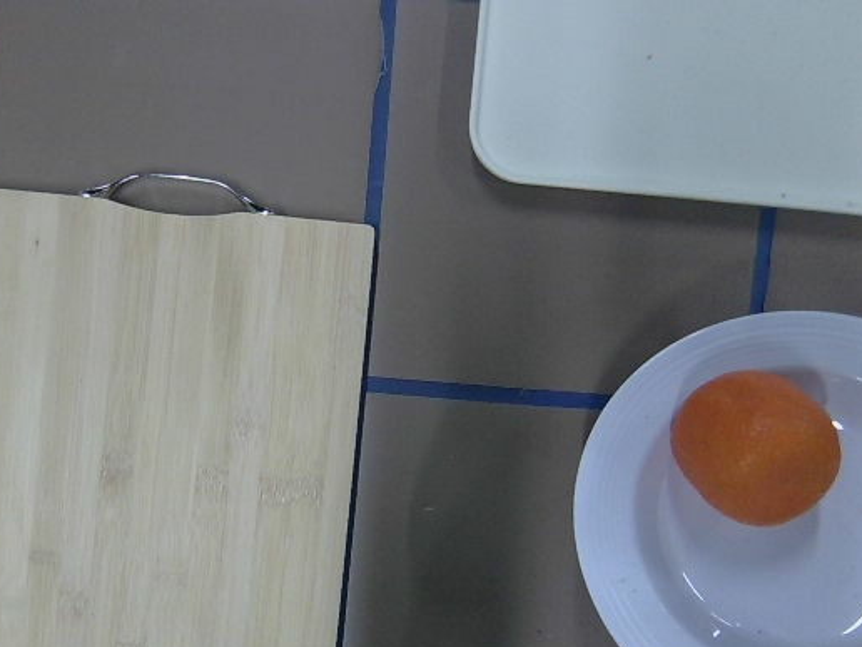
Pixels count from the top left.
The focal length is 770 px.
Q: Moving the orange at [755, 443] the greatest distance sideways to touch a side border, which border, right or left, would it touch?
A: Left
Q: To look directly at the orange at [755, 443], should a person facing the camera head-on turn right or left?
A: Left
Q: Would the plate at [774, 606] sit on the right once the photo is rotated through 180 degrees?
A: No
